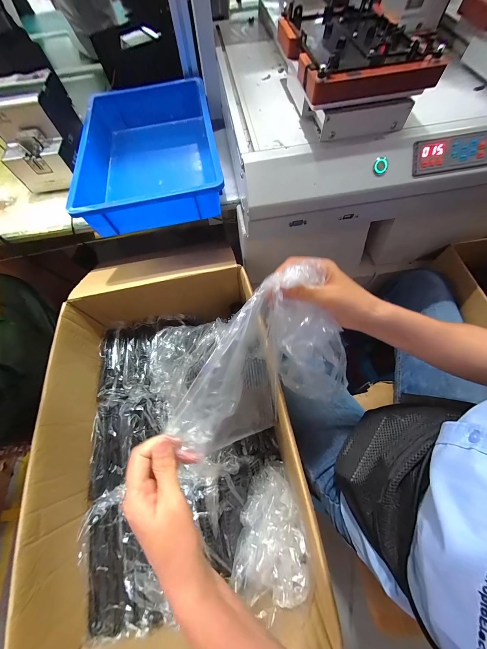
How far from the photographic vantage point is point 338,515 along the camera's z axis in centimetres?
40.5

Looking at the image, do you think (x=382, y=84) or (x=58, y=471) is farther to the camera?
(x=58, y=471)

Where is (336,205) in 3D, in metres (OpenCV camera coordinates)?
(0.146, -0.186, 0.348)

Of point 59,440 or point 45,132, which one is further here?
point 45,132

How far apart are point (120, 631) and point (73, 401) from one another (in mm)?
403

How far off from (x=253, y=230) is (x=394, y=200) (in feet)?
0.749

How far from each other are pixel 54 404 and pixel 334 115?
65.6 cm

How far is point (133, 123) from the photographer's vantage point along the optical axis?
1.966 feet

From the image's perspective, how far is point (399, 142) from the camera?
315mm

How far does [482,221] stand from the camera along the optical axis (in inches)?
19.11

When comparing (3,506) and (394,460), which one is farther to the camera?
(3,506)

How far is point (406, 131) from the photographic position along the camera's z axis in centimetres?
31.3

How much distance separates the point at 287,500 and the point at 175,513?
34.9 centimetres

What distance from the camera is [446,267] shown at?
0.562 meters

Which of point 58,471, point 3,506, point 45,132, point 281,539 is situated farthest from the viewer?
point 3,506

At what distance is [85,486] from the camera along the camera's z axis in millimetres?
453

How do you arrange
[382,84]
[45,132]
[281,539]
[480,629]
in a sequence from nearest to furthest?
[480,629] → [382,84] → [281,539] → [45,132]

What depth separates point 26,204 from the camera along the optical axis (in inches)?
20.45

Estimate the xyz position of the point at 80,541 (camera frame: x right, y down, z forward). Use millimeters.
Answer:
(-305, 406, 415)

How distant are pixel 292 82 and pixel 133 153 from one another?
0.438 m

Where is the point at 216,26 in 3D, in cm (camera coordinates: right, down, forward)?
(-5.9, -64.8, 48.2)

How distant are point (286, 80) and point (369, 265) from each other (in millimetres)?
468

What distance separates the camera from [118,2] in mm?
891
